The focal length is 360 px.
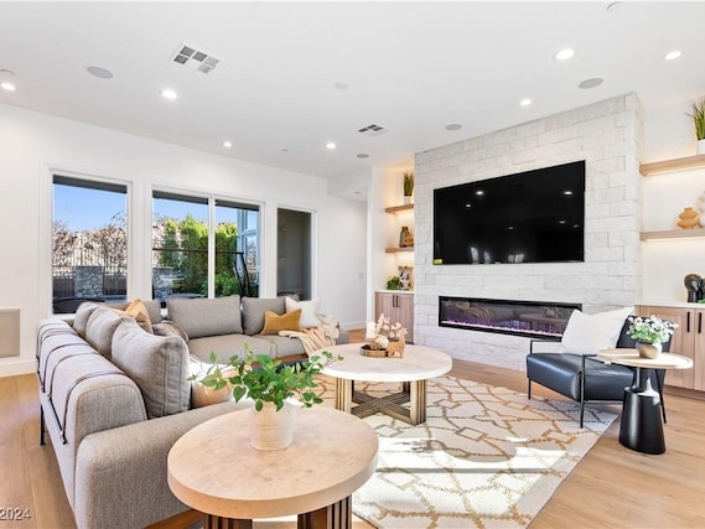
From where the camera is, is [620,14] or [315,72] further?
[315,72]

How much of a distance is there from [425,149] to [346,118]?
1.59 m

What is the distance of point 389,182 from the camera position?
6.51m

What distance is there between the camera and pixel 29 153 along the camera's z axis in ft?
13.9

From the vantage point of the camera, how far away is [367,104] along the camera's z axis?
3.98 m

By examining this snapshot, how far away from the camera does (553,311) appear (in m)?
4.28

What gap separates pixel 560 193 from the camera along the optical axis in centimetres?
417

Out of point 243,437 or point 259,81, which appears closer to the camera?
point 243,437

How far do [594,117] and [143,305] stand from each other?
5068 mm

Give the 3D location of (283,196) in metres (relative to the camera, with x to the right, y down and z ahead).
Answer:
(-1.25, -1.23, 6.58)

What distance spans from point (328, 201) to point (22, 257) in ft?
15.1

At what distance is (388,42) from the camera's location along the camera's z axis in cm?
289

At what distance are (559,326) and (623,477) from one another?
237 centimetres

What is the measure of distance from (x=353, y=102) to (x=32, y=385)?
14.6 feet

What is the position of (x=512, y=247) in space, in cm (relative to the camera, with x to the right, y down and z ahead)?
(203, -22, 460)

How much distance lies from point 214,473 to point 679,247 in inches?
189

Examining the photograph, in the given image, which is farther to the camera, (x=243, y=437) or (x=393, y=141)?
(x=393, y=141)

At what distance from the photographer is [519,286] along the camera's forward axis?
4525mm

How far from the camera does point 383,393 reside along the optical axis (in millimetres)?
3477

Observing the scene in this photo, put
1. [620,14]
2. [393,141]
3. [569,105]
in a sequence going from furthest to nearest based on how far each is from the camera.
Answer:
[393,141], [569,105], [620,14]

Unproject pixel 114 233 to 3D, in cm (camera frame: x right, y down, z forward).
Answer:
(-320, -42, 495)

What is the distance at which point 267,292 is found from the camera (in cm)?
632

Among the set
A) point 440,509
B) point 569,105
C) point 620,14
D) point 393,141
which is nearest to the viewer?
point 440,509
